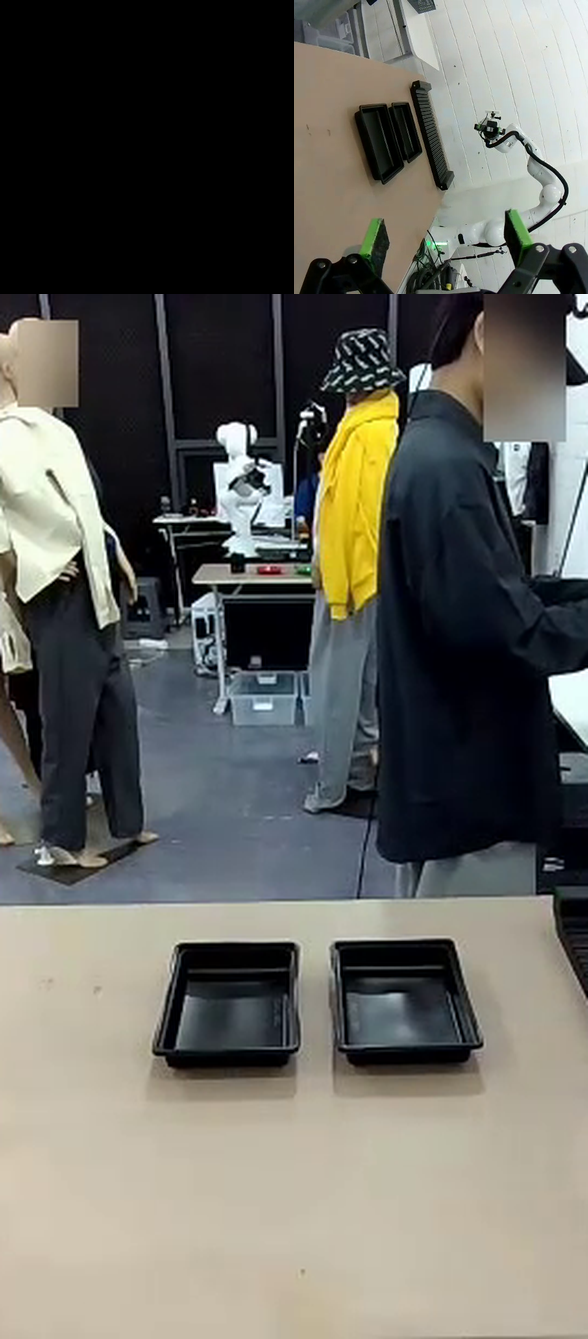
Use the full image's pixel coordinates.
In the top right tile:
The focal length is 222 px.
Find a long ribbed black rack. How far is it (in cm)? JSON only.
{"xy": [431, 137], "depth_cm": 94.8}
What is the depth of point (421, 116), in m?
0.88
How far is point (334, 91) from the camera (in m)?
0.41
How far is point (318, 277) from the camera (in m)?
0.07
